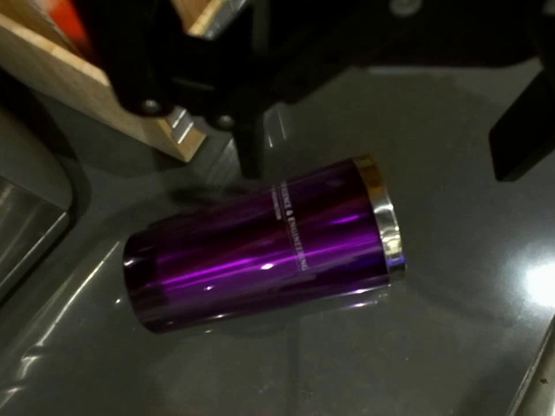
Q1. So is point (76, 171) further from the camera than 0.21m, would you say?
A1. Yep

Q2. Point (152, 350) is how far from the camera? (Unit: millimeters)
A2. Around 227mm

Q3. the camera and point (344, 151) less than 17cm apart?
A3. Nope

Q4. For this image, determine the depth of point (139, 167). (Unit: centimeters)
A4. Around 26.0cm

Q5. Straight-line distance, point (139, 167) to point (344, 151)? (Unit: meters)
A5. Around 0.125m

